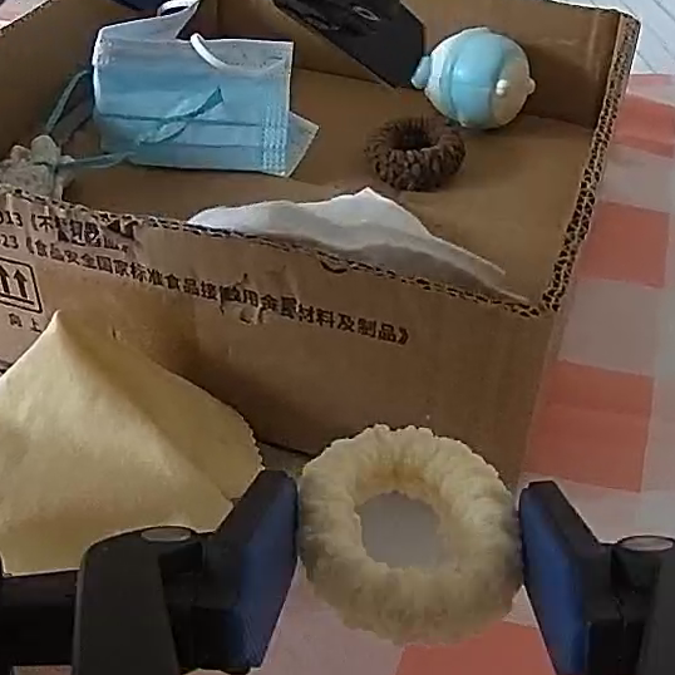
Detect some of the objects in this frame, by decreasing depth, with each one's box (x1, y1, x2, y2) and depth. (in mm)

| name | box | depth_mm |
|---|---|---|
| light blue ball | [414, 28, 533, 130] | 416 |
| brown fuzzy scrunchie | [365, 117, 467, 192] | 387 |
| blue face mask | [92, 0, 315, 176] | 372 |

